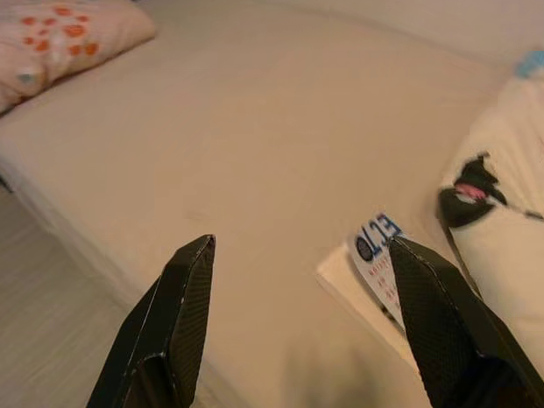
### Distance of the white booklet @ <378, 258> from the lens? A rough figure will do.
43cm.

### Distance of the point at <359, 344> from the lens? A rough figure will do.
40cm.

### Distance of the point at <68, 107> from the lens? A rough figure will do.
80cm.

### Distance of the point at <504, 390> from the lens? A rough figure will do.
6cm.

### Distance of the point at <144, 66> from the lens? A rough figure will do.
86cm.

### Distance of the point at <511, 169> from the lens? A rough figure will do.
50cm.

